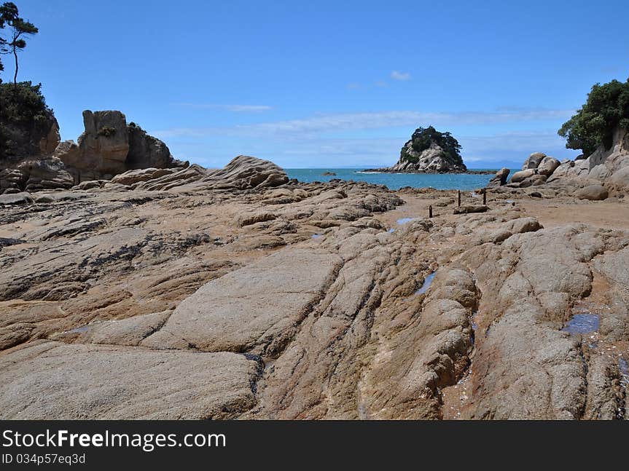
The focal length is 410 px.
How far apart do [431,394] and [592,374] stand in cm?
228

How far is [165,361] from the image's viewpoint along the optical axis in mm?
7034

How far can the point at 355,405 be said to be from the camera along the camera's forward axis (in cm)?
620

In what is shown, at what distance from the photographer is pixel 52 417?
18.9ft

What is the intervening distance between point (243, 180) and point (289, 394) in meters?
25.6

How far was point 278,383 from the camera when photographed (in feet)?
21.9

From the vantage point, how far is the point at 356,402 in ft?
20.5

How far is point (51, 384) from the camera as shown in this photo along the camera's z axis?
6324mm

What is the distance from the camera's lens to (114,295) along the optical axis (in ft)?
33.7

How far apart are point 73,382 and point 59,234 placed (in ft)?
37.7

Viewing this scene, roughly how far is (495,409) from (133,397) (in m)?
5.19

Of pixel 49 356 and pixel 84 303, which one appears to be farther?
pixel 84 303

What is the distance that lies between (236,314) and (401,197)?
2287cm

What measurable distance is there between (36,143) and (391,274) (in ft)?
147

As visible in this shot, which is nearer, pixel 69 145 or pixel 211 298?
pixel 211 298

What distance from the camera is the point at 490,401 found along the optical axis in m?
5.73

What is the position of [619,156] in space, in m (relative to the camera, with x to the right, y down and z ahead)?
(23.77, -6.18, 31.65)

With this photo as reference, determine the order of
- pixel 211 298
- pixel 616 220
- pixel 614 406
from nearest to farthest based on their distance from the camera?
pixel 614 406
pixel 211 298
pixel 616 220

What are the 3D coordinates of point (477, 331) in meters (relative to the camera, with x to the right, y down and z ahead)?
(3.16, 1.86, 7.86)

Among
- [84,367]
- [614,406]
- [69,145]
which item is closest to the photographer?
[614,406]

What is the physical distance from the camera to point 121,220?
18.2 metres
